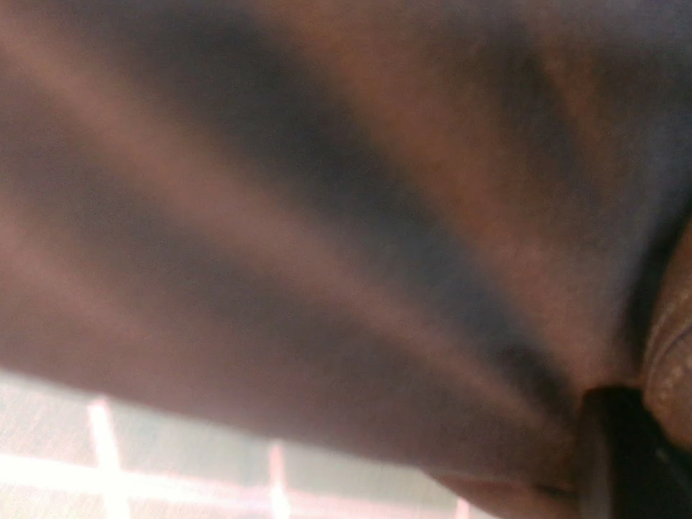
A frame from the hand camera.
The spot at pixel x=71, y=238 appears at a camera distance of 14.6 centimeters.
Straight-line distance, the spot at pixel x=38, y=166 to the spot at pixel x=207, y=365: 5.4 centimeters.
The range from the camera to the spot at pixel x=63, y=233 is 14.6 centimeters.
